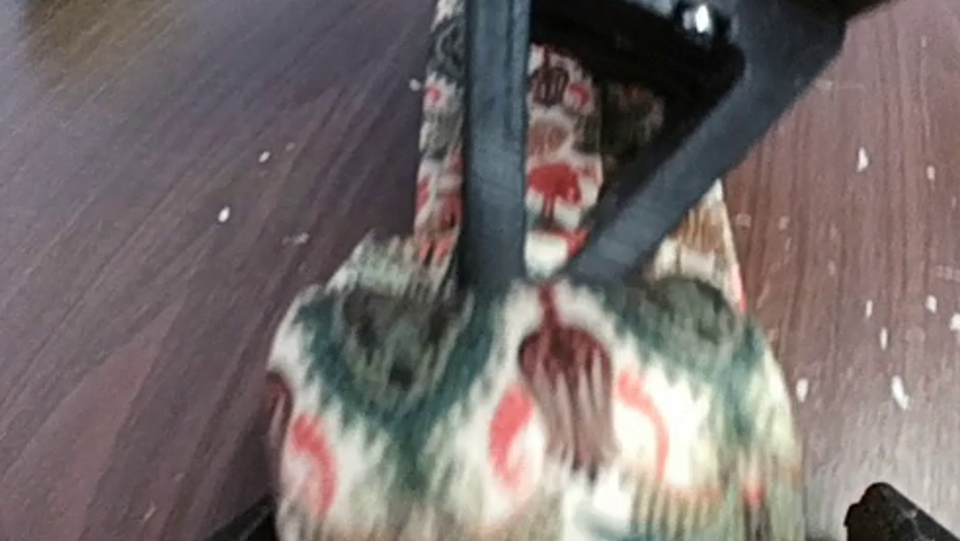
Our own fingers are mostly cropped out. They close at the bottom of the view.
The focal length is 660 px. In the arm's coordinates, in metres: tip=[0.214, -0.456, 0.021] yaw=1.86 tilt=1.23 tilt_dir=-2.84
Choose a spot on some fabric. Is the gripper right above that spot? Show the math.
Fabric: pixel (557, 457)
Spot straight below the gripper: (583, 531)
Error right in the picture ≈ -0.002 m
Error up in the picture ≈ -0.004 m
Picture right, in the arm's axes = (cos(yaw), sin(yaw)) = (cos(1.86), sin(1.86)) = (-0.285, 0.958)
Picture up, in the arm's axes = (-sin(yaw), cos(yaw)) = (-0.958, -0.285)
Move = error right * picture right + error up * picture up = -0.002 * (-0.285, 0.958) + (-0.004) * (-0.958, -0.285) = (0.004, -0.001) m
Goal = tip + move = (0.214, -0.456) + (0.004, -0.001) = (0.218, -0.457) m
Distance to move = sqrt(0.004^2 + (-0.001)^2) = 0.004 m
Lined up (within 0.02 m)? 0.004 < 0.02, so yes
